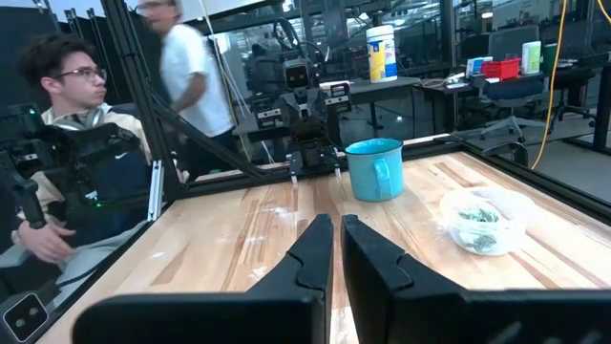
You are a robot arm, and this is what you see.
Question: To pick up the container at (372, 154), how wide is it across? [cm] Just the number.
Answer: 9.7

Question: what depth is the container at (372, 154) at
[cm] Just the number.
Answer: 53.8

